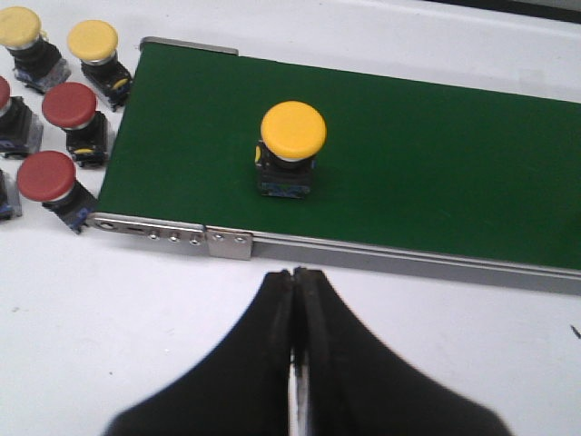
(1) Can you tell how far the surface at (336, 415) is from the camera? No need to be exact.
Solution: 66 millimetres.
(2) Less than 220 millimetres between the lens and the surface at (466, 34)? (yes/no)
Solution: No.
(3) Tell me how far into the scene the surface at (90, 387) sits, measured from the camera. No need to be exact.
Solution: 326 millimetres.
(4) For my depth test, please say which of the surface at (290, 161) and the surface at (39, 396) is the farther object.
Solution: The surface at (39, 396).
